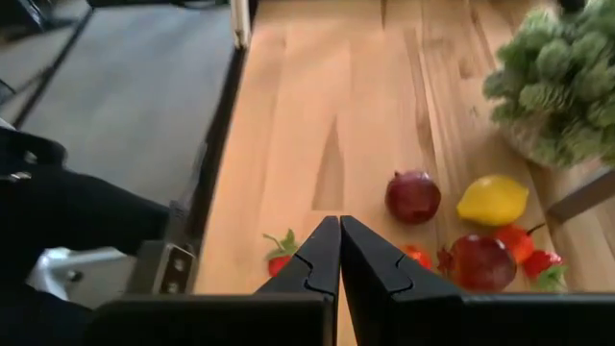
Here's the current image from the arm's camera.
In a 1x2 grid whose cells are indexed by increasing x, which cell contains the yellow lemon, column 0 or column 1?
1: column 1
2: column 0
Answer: 1
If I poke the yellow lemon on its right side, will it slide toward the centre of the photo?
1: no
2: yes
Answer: 2
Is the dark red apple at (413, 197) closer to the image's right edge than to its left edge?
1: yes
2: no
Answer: 1
